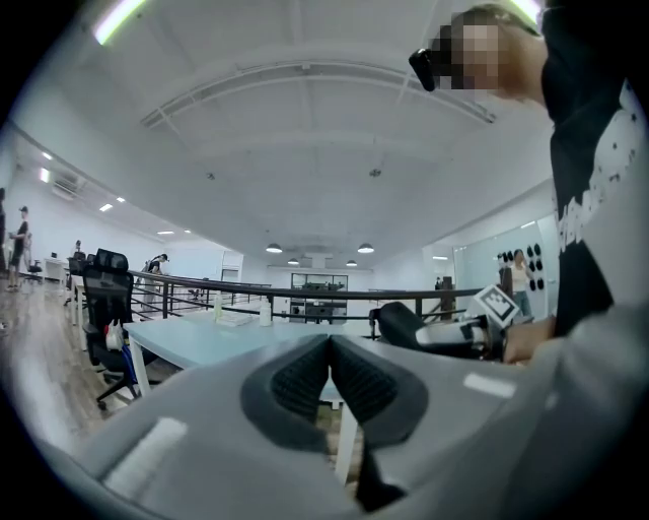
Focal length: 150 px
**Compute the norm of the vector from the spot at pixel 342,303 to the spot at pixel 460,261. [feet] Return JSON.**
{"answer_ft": 20.4}

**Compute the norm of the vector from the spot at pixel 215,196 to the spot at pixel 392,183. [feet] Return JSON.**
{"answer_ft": 15.0}

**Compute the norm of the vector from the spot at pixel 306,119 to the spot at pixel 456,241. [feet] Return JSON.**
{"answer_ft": 16.2}

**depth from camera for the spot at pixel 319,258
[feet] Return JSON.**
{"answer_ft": 24.4}

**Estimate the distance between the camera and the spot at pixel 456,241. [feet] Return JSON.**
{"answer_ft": 12.5}

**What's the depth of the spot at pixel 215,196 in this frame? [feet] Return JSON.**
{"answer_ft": 11.0}

